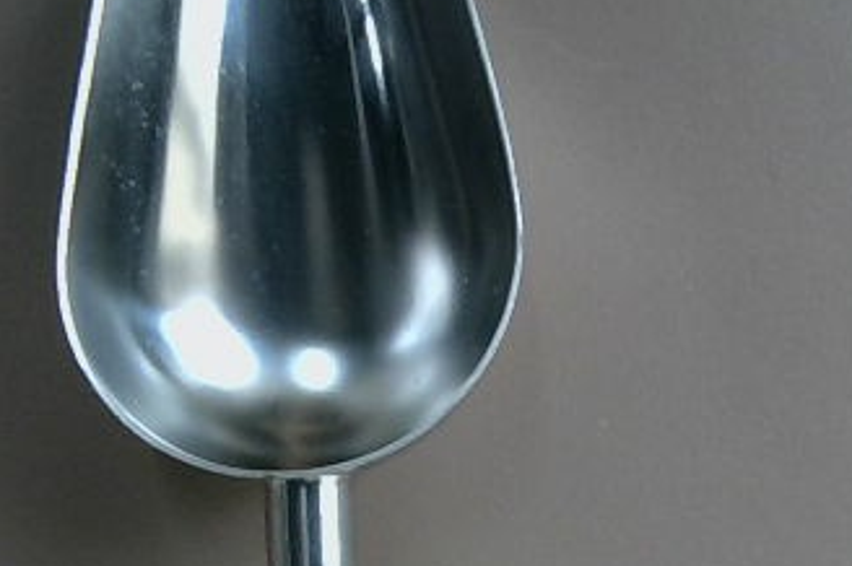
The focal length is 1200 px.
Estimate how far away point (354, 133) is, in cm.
26.6
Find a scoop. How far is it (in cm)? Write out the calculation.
Pixel: (292, 229)
Edge pixels: (77, 357), (459, 400)
Span in the image = √((459 - 77)² + (400 - 357)²) = 384 px
Real span ≈ 7.8 cm
Distance from the camera = focal length · real span / span in the image = 1200 · 7.8 / 384 = 24.4 cm
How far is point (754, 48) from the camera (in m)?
0.274
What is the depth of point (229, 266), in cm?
26.4
